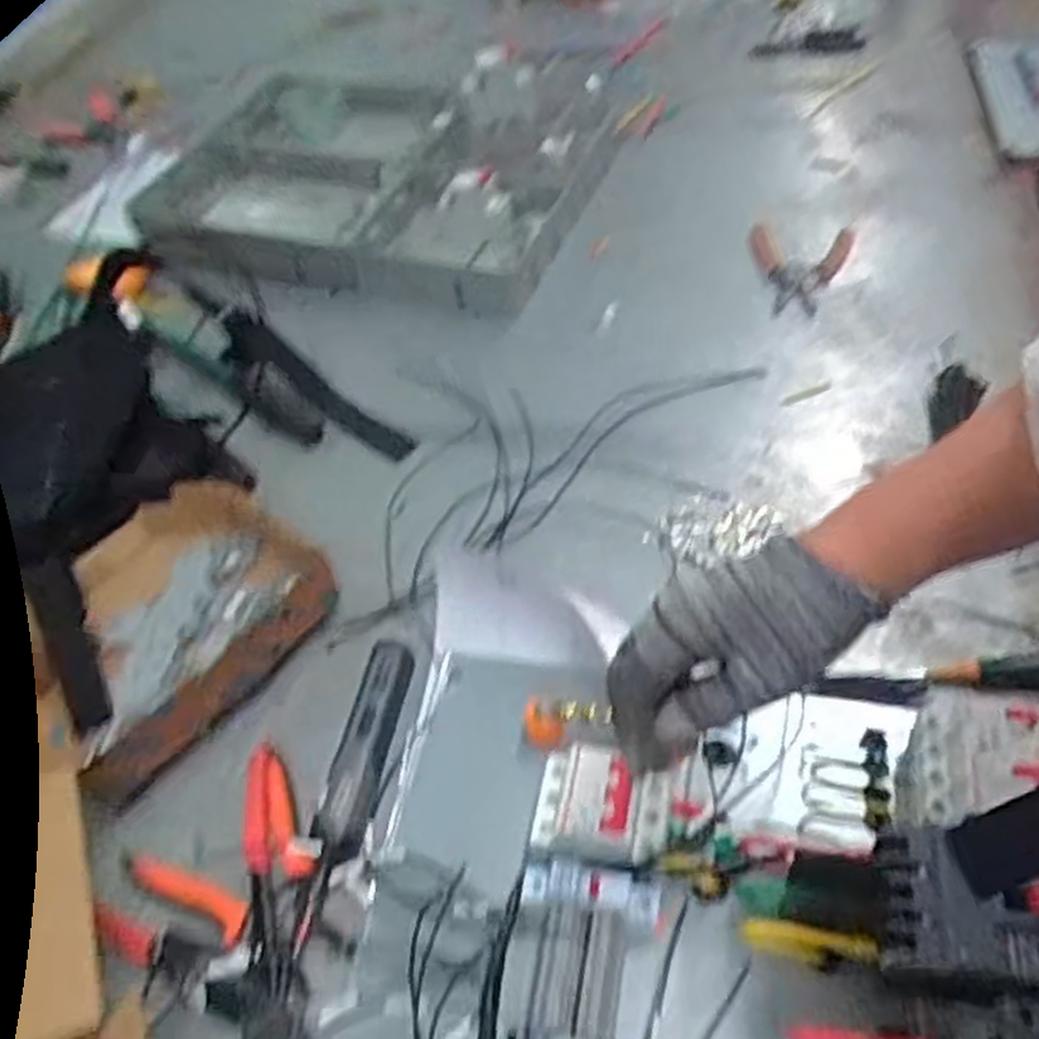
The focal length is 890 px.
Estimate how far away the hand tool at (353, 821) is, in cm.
59.6
